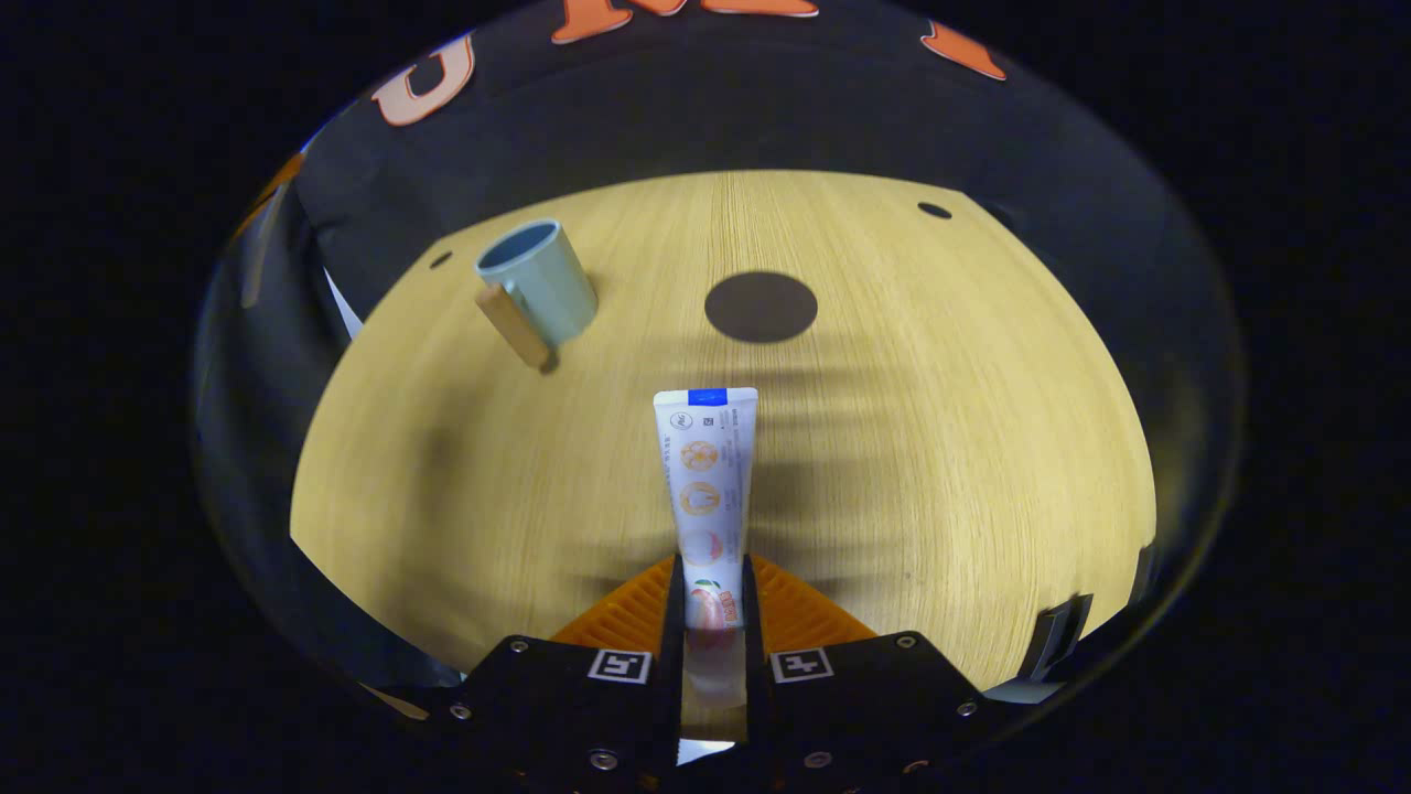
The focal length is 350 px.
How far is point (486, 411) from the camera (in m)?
0.240
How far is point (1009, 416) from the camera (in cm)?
18.6
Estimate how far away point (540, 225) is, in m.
0.232
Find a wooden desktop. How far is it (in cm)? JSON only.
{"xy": [937, 441], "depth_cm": 18.6}
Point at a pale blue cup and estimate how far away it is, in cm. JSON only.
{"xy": [538, 281], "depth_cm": 21.4}
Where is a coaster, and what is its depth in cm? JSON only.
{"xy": [761, 307], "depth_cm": 26.3}
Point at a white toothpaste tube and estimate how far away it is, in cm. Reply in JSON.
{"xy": [706, 463], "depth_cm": 11.1}
